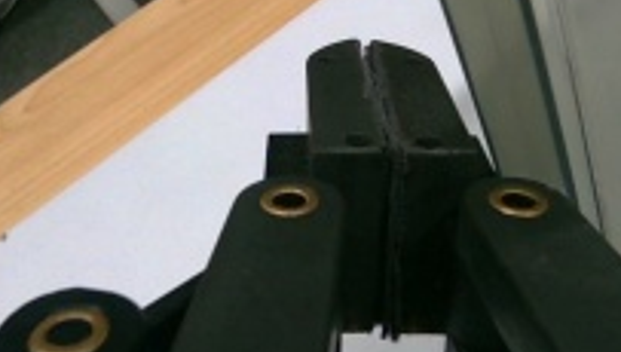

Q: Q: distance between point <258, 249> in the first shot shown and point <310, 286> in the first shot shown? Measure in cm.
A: 0.8 cm.
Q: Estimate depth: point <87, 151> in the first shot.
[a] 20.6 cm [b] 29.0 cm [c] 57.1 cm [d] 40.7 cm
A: b
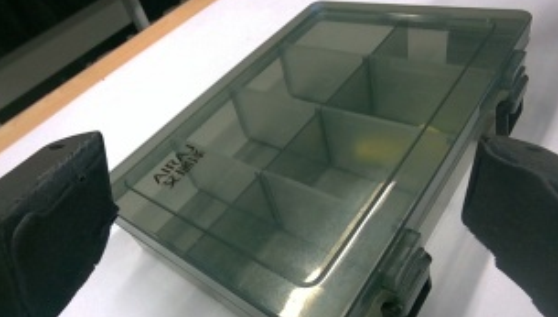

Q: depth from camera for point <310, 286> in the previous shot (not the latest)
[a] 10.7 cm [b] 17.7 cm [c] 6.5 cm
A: c
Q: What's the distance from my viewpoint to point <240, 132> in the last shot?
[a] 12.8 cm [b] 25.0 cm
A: b
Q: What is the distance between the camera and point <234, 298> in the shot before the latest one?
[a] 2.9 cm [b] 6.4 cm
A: b
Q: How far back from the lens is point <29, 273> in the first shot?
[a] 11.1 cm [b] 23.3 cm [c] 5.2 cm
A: b
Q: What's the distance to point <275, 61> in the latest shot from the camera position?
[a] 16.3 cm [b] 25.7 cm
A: b
